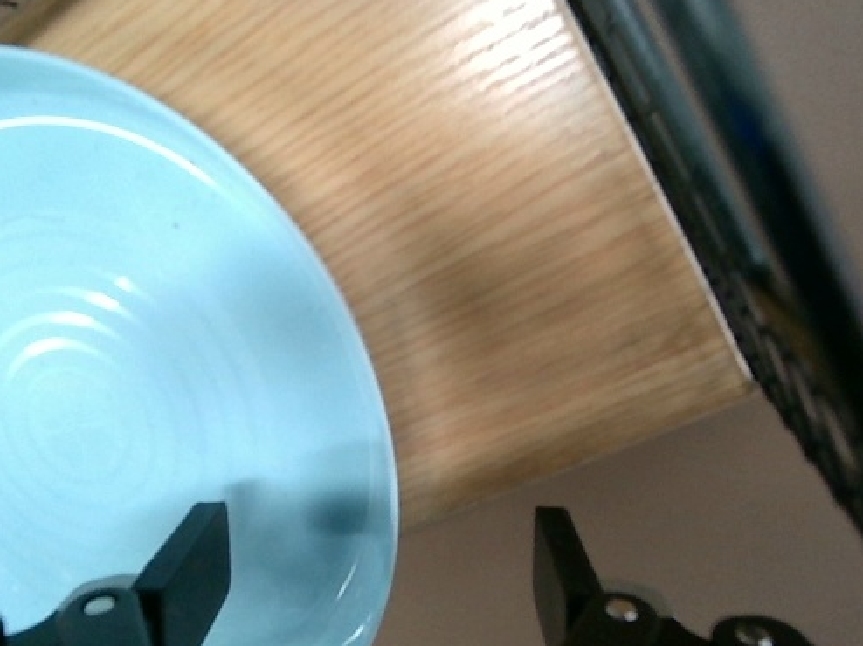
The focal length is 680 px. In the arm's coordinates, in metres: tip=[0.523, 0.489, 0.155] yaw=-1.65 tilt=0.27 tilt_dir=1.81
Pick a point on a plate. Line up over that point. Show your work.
Plate: at (114, 343)
Spot straight below the gripper: (386, 534)
Gap right in the picture ~ -0.069 m
Gap up in the picture ~ 0.046 m
Picture right, in the arm's axes = (cos(yaw), sin(yaw)) = (cos(-1.65), sin(-1.65)) = (-0.079, -0.997)
Picture up, in the arm's axes = (-sin(yaw), cos(yaw)) = (0.997, -0.079)
Move = gap right * picture right + gap up * picture up = -0.069 * (-0.079, -0.997) + 0.046 * (0.997, -0.079) = (0.051, 0.065) m
Target = tip + move = (0.523, 0.489) + (0.051, 0.065) = (0.574, 0.554) m
Distance to move = sqrt(0.051**2 + 0.065**2) = 0.083 m
Lined up before moving (within 0.02 m)? 0.083 >= 0.02, so no
